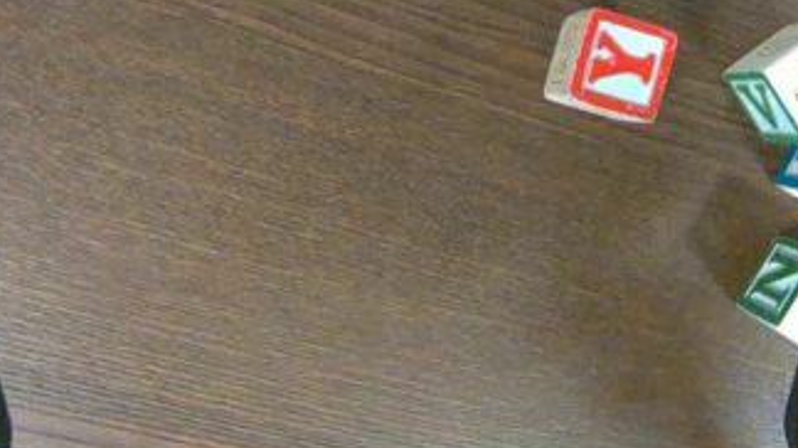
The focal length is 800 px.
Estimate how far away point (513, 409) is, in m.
0.283
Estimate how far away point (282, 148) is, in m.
0.274
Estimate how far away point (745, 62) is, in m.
0.277
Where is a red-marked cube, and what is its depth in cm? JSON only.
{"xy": [612, 62], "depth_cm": 25.2}
